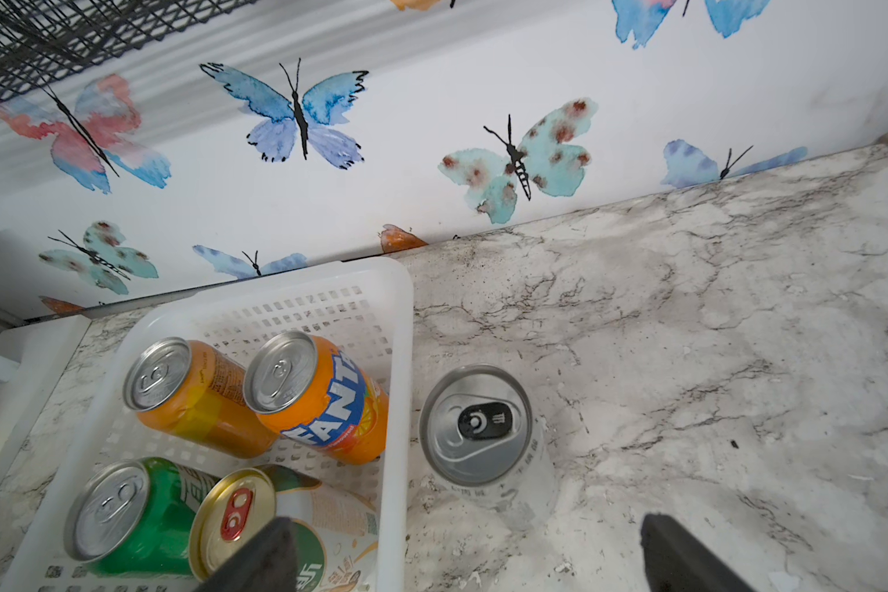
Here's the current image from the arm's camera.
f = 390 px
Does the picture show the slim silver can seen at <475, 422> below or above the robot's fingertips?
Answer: Above.
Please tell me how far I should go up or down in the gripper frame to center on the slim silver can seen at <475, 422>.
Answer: Down 3.0 centimetres.
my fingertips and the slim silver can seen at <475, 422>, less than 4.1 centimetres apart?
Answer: No.
